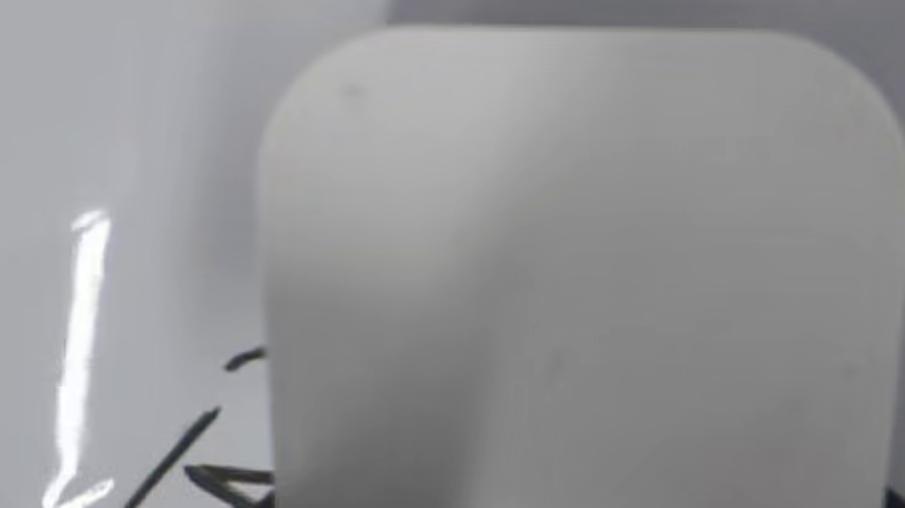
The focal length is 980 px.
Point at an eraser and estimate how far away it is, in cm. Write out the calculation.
Position in the image: (579, 411)
Opposite edges: (274, 437), (890, 437)
Size in pixels = 890 − 274 = 616 px
Actual size ≈ 6.1 cm
Distance = focal length × actual size ÷ size in pixels = 980 × 6.1 ÷ 616 = 9.7 cm
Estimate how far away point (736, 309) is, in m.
0.094
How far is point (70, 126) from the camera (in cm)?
12.9
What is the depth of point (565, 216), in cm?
9.2
